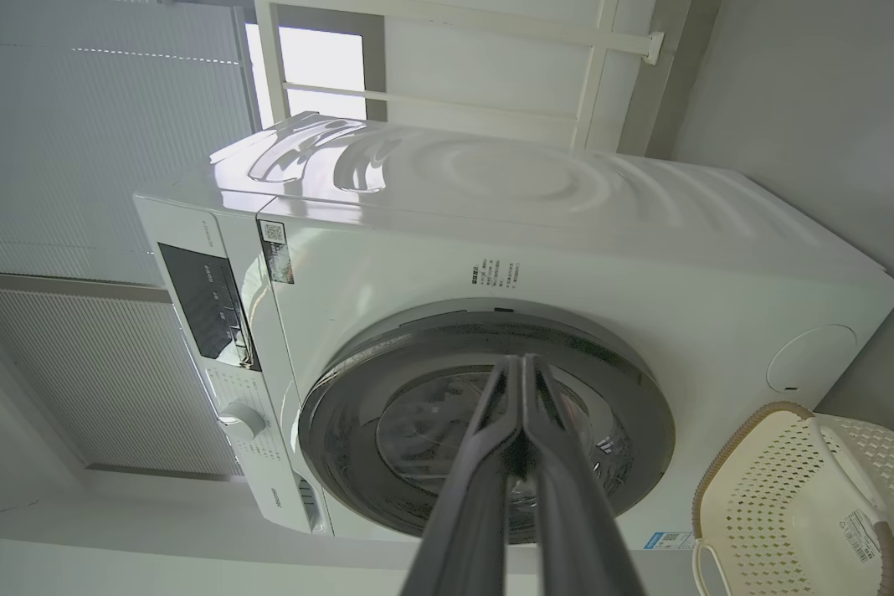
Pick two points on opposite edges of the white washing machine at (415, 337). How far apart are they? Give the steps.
Actual size ≈ 77.5 cm
Edge pixels: (176, 305), (824, 392)
Size in pixels = √((824 - 176)² + (392 - 305)²) = 654 px
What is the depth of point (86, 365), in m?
1.616
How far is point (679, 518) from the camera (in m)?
0.658
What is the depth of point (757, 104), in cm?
74.3
